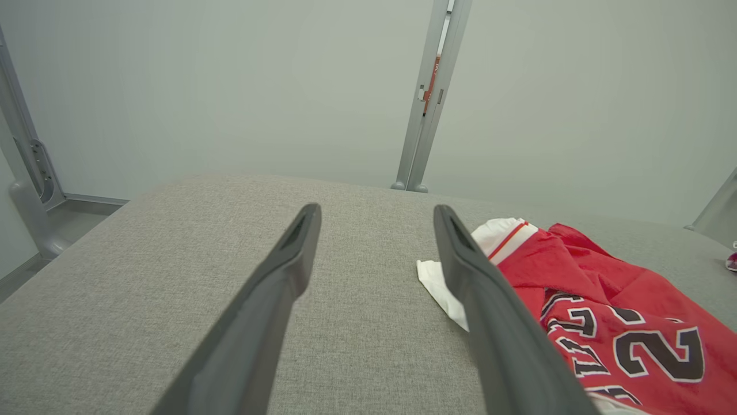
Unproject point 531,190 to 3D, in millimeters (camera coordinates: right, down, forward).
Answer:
(480, -25, 817)

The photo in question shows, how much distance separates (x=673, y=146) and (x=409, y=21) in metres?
0.823

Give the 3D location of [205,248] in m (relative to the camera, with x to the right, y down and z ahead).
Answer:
(-0.168, 0.052, 0.292)

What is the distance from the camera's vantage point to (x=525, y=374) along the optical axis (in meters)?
0.052

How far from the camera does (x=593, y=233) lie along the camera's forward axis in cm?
44.5

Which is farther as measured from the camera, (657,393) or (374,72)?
(374,72)

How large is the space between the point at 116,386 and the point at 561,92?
35.62 inches

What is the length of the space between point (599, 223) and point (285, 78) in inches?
27.76

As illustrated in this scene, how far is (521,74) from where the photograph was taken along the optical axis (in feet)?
2.172

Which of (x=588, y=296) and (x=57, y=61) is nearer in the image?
(x=588, y=296)

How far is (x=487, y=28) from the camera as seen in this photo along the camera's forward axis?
614mm

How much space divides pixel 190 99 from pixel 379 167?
49.6cm

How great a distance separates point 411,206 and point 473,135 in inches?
16.22

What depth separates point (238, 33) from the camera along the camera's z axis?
0.611 meters

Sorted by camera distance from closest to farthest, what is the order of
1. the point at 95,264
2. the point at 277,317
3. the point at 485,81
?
the point at 277,317 < the point at 95,264 < the point at 485,81

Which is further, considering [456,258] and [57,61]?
[57,61]

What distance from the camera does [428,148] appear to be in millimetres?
753

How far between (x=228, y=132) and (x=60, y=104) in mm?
425

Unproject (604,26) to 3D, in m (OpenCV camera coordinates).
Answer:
(0.539, -0.391, 0.610)

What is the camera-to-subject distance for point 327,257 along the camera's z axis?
30.1 cm

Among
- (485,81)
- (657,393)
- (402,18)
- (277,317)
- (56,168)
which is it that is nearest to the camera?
(277,317)

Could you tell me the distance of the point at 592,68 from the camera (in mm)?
654

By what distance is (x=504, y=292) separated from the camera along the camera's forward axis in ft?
0.227
